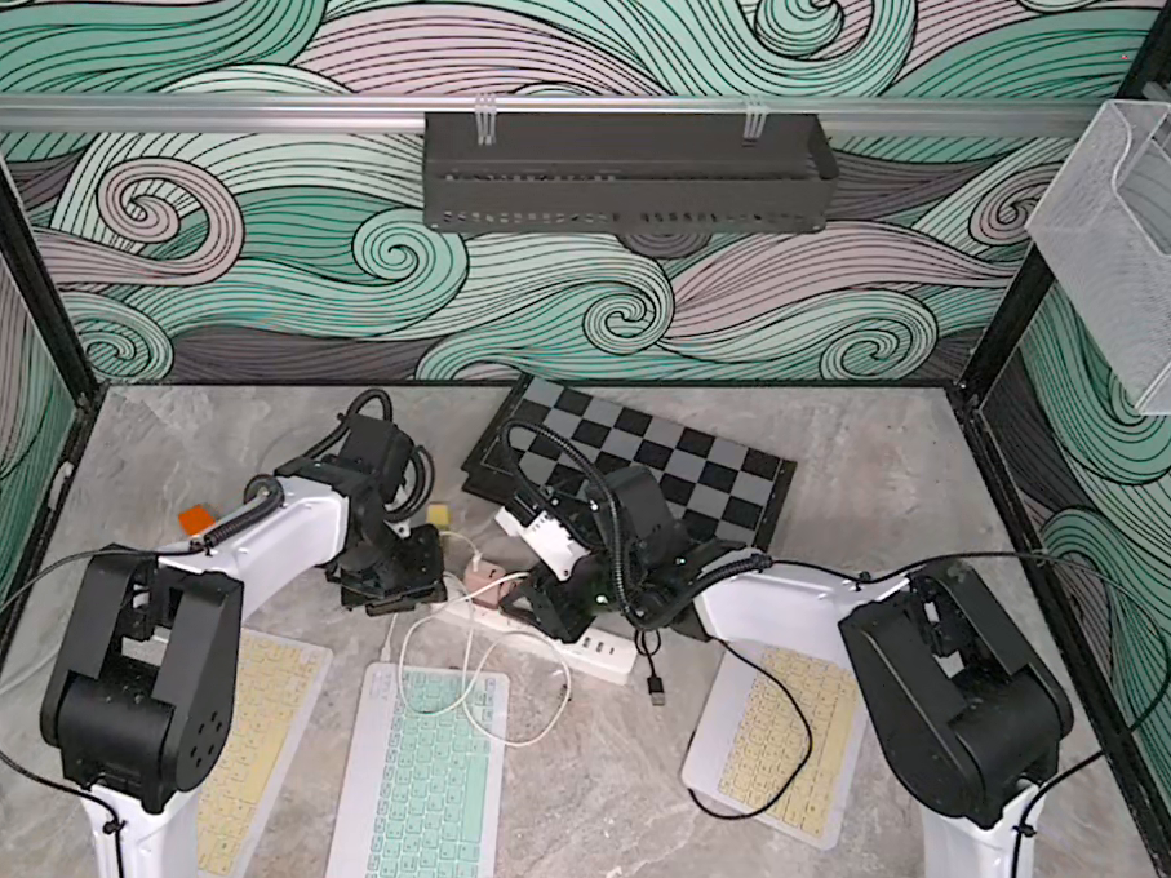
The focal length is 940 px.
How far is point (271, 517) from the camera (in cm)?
64.8
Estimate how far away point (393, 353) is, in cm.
123.9
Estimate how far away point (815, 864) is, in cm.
84.9
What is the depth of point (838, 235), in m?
1.11
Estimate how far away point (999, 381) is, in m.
1.24
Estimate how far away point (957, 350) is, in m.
1.26
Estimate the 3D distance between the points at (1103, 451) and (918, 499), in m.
0.19
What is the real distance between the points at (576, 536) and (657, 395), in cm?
42.2
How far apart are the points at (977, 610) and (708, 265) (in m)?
0.68
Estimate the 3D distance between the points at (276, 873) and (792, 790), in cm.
48.2
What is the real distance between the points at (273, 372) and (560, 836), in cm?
70.9
